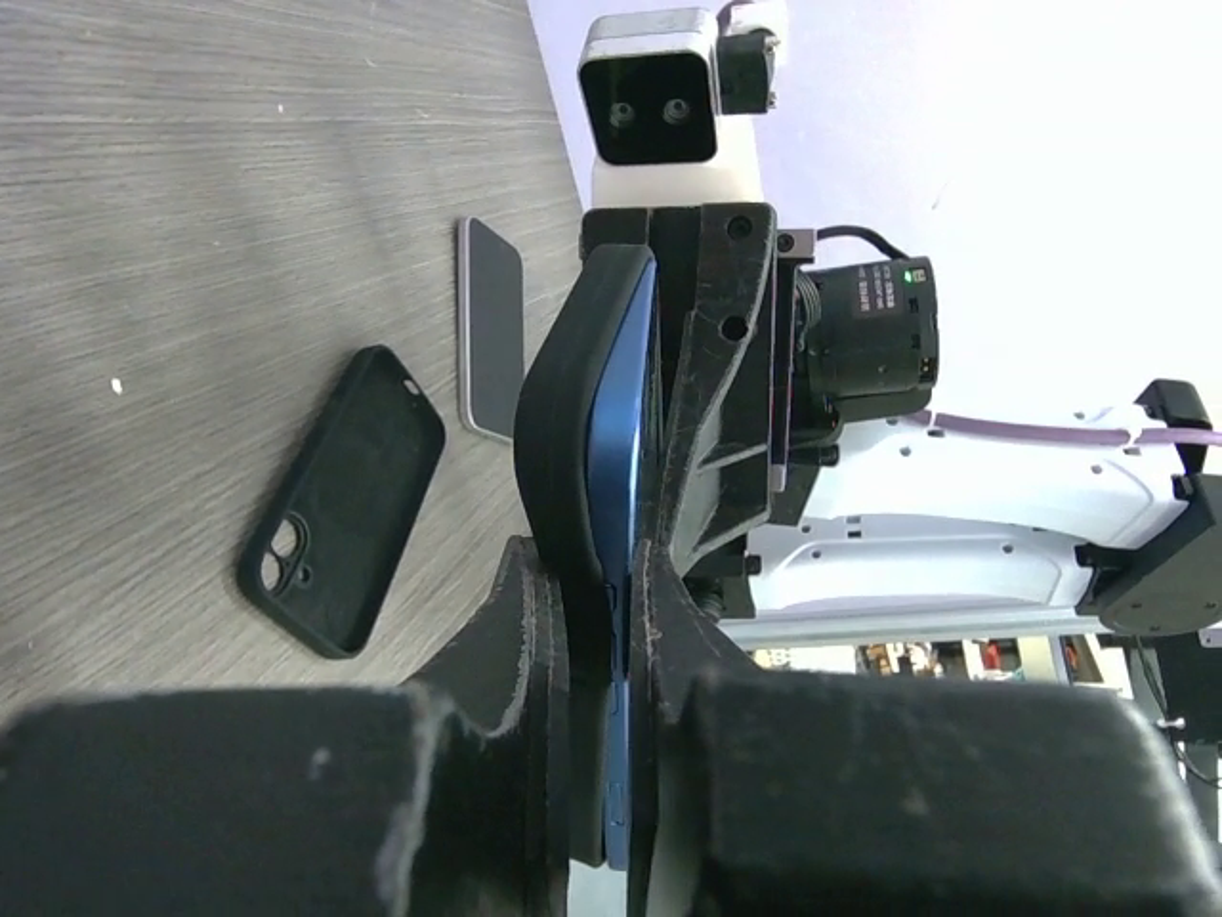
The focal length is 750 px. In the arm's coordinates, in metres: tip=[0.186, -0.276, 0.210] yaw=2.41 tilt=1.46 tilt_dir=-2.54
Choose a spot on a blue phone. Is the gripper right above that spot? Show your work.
Blue phone: at (613, 447)
Going straight down, the gripper lands at: (4, 640)
Gap right in the image ≈ -0.036 m, ignoring height (the point only appears right of the landing spot because of the viewpoint)
Gap up in the image ≈ 0.003 m
Image right, in the arm's axes = (cos(yaw), sin(yaw)) = (cos(2.41), sin(2.41)) = (-0.744, 0.668)
Image up, in the arm's axes = (-sin(yaw), cos(yaw)) = (-0.668, -0.744)
Move = gap right × image right + gap up × image up = -0.036 × (-0.744, 0.668) + 0.003 × (-0.668, -0.744) = (0.025, -0.026) m
Goal = tip + move = (0.186, -0.276) + (0.025, -0.026) = (0.211, -0.302) m
Length of the move = √(0.025² + (-0.026)²) = 0.036 m
Lined up (within 0.02 m)? 0.036 ≥ 0.02, so no
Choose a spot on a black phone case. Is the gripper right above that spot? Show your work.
Black phone case: at (358, 478)
Going straight down, the gripper lands at: (4, 640)
Gap right in the image ≈ 0.126 m
Gap up in the image ≈ 0.102 m
Image right, in the arm's axes = (cos(yaw), sin(yaw)) = (cos(2.41), sin(2.41)) = (-0.744, 0.668)
Image up, in the arm's axes = (-sin(yaw), cos(yaw)) = (-0.668, -0.744)
Move = gap right × image right + gap up × image up = 0.126 × (-0.744, 0.668) + 0.102 × (-0.668, -0.744) = (-0.162, 0.008) m
Goal = tip + move = (0.186, -0.276) + (-0.162, 0.008) = (0.024, -0.268) m
Length of the move = √((-0.162)² + 0.008²) = 0.162 m
Lined up (within 0.02 m)? 0.162 ≥ 0.02, so no
